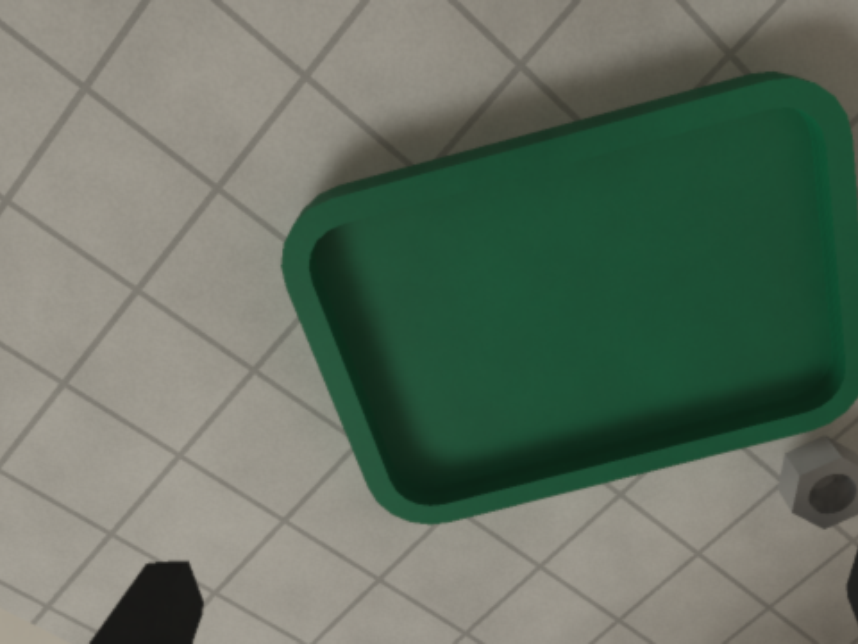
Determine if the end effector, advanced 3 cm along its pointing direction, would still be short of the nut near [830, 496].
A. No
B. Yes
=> B. Yes
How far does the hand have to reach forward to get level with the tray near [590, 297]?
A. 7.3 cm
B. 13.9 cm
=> A. 7.3 cm
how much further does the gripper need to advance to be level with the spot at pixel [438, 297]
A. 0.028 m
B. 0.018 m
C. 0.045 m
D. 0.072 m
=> D. 0.072 m
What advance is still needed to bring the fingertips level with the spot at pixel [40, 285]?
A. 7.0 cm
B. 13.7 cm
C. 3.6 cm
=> A. 7.0 cm
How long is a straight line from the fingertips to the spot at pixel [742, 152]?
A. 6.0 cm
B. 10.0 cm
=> B. 10.0 cm
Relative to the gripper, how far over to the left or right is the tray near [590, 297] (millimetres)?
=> right by 16 mm
